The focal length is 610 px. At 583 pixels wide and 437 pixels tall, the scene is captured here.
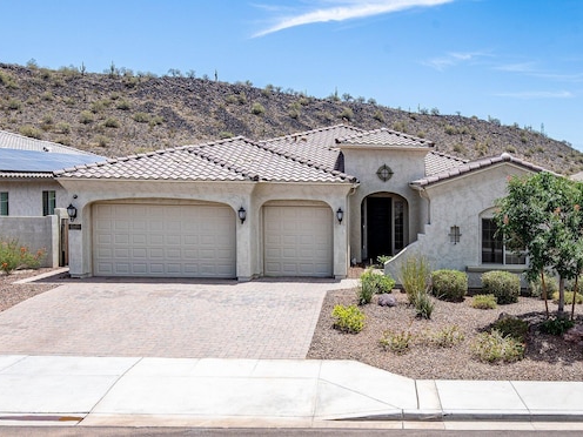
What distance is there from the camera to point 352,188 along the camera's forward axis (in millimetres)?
18982

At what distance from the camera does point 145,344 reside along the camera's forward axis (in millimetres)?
11831

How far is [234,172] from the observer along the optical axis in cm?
1807

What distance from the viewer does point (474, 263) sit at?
17229mm

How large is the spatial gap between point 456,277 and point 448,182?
9.67ft

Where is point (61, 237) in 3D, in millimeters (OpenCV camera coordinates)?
(-7927, 669, 21050)

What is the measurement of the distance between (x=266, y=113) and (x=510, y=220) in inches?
1755

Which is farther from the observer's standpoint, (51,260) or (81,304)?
(51,260)

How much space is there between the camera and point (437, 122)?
196 ft

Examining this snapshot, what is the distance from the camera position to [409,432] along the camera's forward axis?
791cm

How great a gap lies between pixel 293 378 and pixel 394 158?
41.3 feet

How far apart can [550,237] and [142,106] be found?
46.1m

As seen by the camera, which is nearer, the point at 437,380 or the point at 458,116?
the point at 437,380

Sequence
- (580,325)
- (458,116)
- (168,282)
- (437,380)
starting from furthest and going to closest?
(458,116)
(168,282)
(580,325)
(437,380)

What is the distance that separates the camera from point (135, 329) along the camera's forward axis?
12.9 metres

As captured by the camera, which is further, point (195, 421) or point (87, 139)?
point (87, 139)

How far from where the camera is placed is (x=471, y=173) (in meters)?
17.0

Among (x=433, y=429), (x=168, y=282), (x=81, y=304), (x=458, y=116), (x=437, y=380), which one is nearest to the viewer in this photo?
(x=433, y=429)

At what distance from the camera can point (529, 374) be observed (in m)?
9.90

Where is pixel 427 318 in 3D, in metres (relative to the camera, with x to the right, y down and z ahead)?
(3.02, 2.23, 13.38)

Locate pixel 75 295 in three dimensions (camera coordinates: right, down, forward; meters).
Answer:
(-5.65, 2.02, 15.97)

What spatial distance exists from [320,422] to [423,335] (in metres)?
4.06

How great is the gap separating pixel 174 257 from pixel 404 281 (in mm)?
7550
